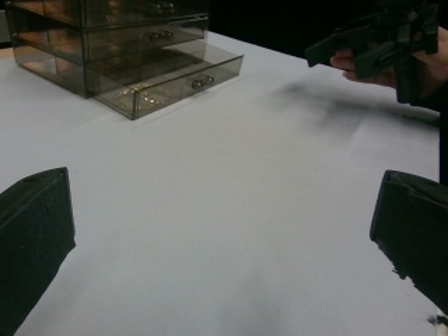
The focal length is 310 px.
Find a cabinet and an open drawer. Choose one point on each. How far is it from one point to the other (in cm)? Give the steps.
Cabinet: at (107, 45), depth: about 32.4 cm
Open drawer: at (172, 84), depth: about 33.1 cm
Difference across the image: about 8.1 cm
Depth difference = 33.1 - 32.4 = 0.7 cm
Straight-line distance = sqrt(difference across the image^2 + depth difference^2) = sqrt(8.1^2 + 0.7^2) = 8.1 cm
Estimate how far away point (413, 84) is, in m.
0.37
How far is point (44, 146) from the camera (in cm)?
25.3
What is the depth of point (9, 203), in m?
0.07
